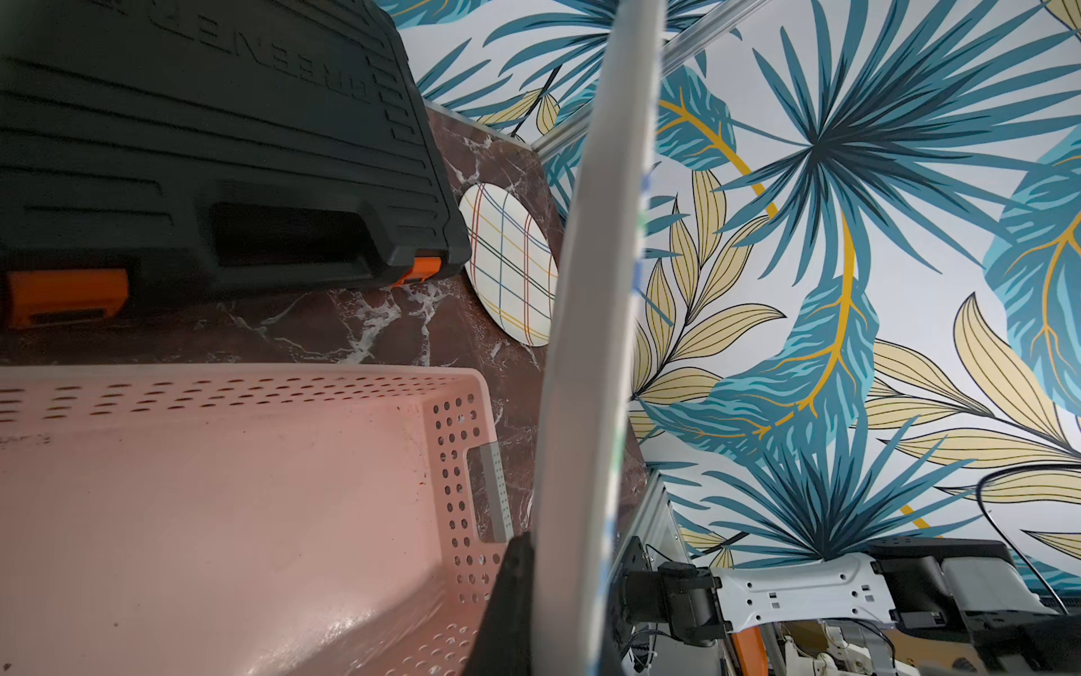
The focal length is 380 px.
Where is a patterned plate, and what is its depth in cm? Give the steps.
Location: (512, 271)
Edges: (481, 184), (538, 346)
Apparent size = √((538 - 481)² + (346 - 184)²) = 172 px
Actual size ≈ 25.4 cm
Depth = focal length × actual size / apparent size = 380 × 25.4 / 172 = 56.1 cm
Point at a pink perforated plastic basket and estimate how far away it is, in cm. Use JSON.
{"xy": [238, 517], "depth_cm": 25.0}
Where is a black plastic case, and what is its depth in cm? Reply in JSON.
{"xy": [219, 156], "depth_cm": 23.2}
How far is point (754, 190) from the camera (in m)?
0.684
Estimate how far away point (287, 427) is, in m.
0.288
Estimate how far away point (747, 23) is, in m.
0.645
